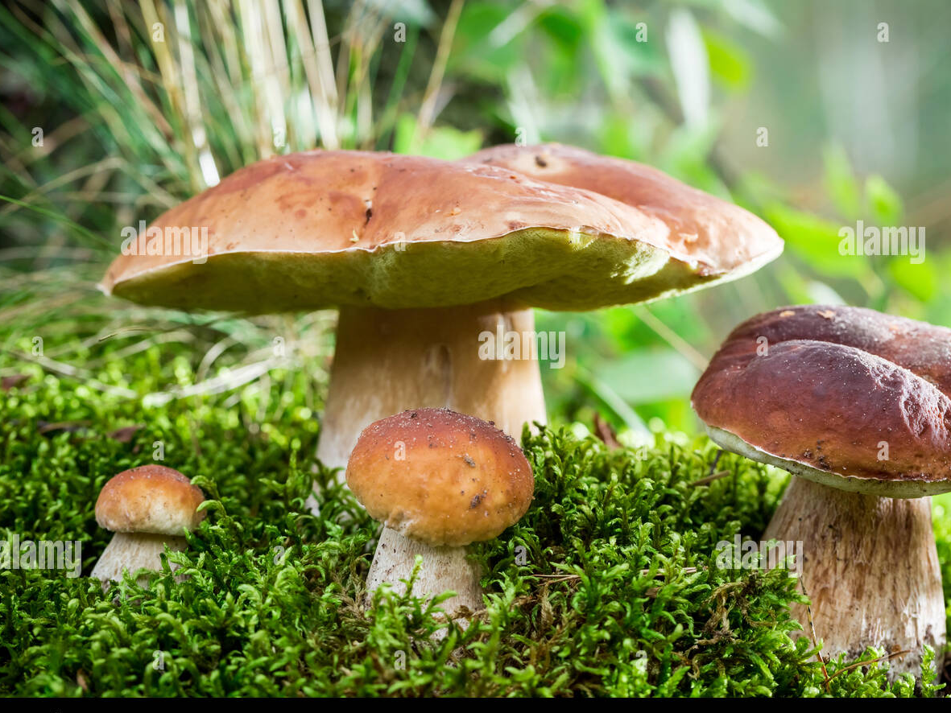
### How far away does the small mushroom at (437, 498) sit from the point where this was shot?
20.7 cm

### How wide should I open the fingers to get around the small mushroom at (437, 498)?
4.6 cm

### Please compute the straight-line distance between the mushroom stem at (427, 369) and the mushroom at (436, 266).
5.9 cm

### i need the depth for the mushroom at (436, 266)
22.3 cm

